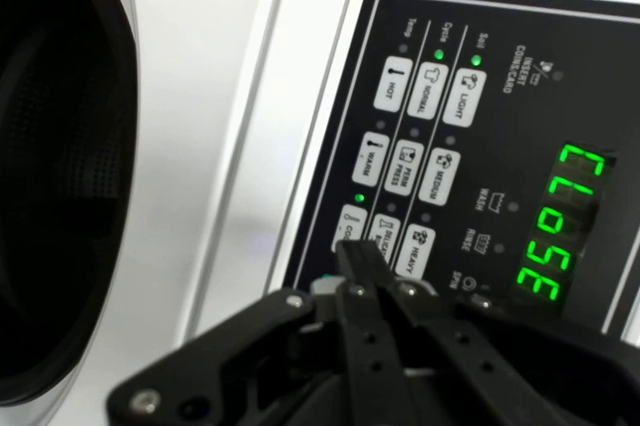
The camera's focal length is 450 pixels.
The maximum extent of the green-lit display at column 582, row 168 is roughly 6 centimeters.
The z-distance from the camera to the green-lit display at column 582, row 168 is 17 centimeters.
